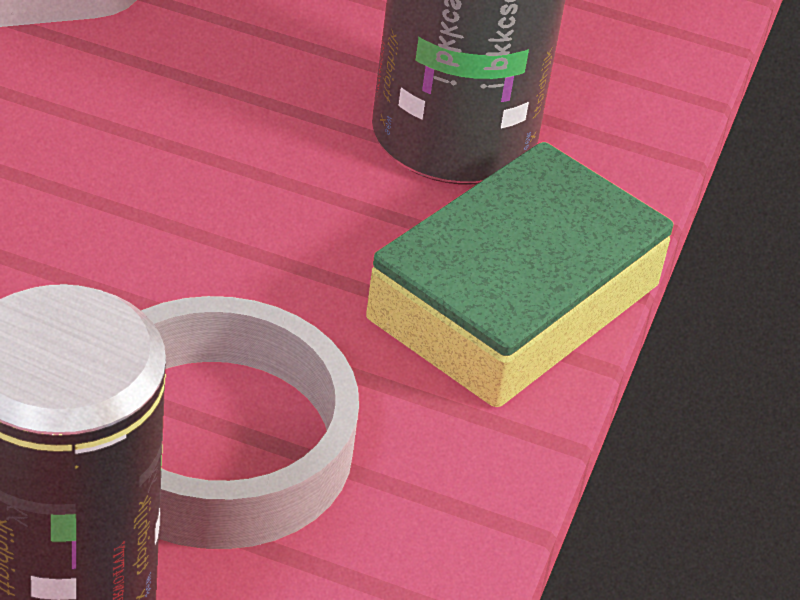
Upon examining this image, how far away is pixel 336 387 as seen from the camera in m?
0.683

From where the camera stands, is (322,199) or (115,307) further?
(322,199)

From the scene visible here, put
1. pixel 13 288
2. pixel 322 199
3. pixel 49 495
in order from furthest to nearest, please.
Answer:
pixel 322 199, pixel 13 288, pixel 49 495

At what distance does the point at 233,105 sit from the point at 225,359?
143 mm

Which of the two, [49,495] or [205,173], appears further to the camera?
[205,173]

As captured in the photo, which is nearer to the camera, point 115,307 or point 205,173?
point 115,307

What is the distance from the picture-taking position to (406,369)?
2.384 feet

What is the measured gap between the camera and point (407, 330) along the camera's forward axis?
28.64 inches

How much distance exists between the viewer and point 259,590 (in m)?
0.649

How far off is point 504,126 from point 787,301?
1351 mm

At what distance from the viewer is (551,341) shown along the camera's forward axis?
28.32 inches

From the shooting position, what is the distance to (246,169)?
796mm

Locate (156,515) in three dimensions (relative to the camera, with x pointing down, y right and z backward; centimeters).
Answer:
(5.9, -6.6, -56.8)

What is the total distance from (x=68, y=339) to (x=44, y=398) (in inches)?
0.85

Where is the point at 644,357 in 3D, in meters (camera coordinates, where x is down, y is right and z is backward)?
(0.055, 0.236, -2.005)

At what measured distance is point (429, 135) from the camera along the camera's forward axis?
2.574 ft

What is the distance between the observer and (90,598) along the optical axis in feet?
1.842

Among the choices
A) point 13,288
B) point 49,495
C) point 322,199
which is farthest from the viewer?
point 322,199

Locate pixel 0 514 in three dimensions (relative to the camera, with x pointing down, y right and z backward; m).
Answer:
(0.056, -0.104, -0.540)

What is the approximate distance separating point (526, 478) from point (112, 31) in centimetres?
28.0

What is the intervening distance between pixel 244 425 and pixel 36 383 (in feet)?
0.607

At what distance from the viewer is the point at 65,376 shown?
522mm

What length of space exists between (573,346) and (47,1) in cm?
26.8
